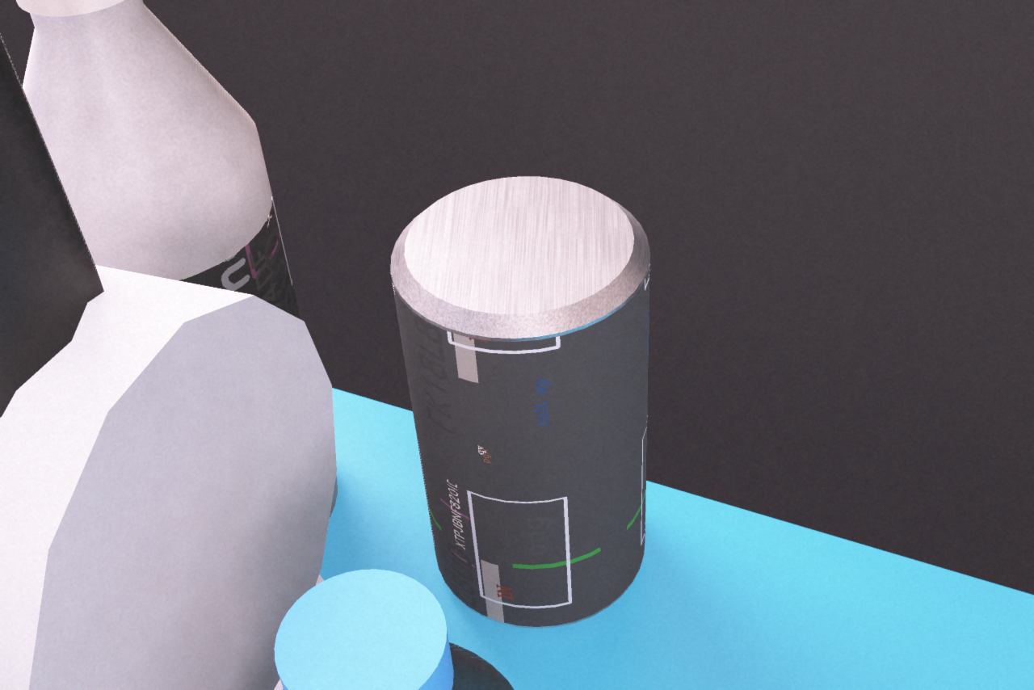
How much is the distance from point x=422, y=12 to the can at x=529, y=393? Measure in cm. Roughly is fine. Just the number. 51
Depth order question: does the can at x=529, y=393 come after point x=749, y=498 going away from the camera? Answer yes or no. no
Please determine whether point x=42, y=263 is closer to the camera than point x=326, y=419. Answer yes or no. yes
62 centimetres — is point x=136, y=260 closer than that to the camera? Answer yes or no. yes
